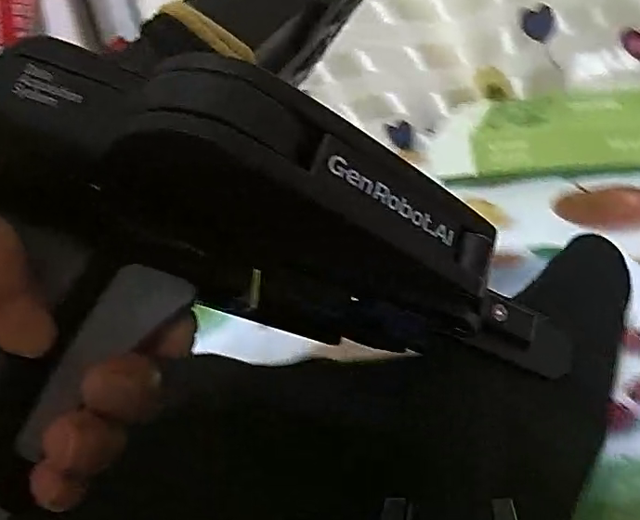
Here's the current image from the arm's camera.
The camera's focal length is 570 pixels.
- Find the distance between the surface at <77, 39> and the camera. A rough figure will do.
- 877 millimetres
- Please report the distance between the lens and the surface at <634, 44>. A rough figure will do.
- 544 millimetres
- How far is the surface at <268, 377> to the surface at <399, 149>? A rough figure will do.
- 443 millimetres
- The surface at <98, 448> closer than the surface at <399, 149>? Write 1 for yes and 0 for no.
- 1
